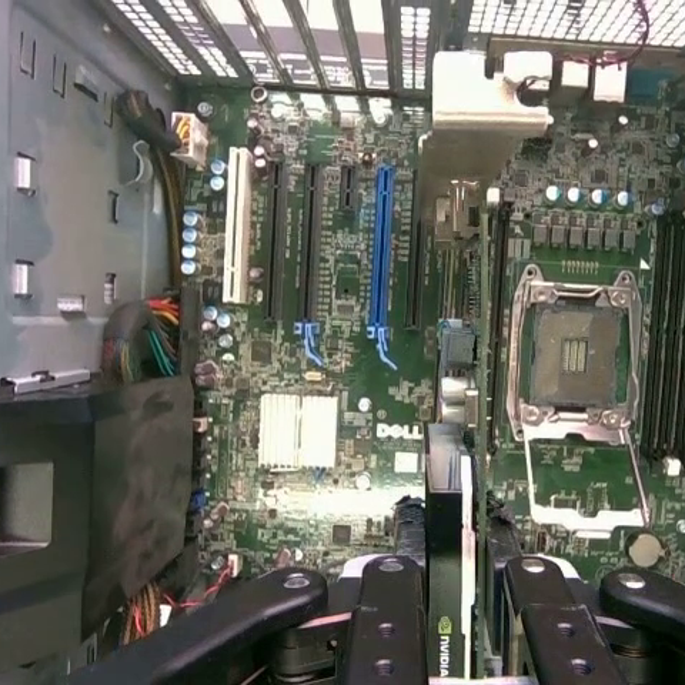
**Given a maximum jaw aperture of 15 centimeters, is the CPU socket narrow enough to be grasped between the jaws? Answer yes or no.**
yes

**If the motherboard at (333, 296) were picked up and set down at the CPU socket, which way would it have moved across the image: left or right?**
right

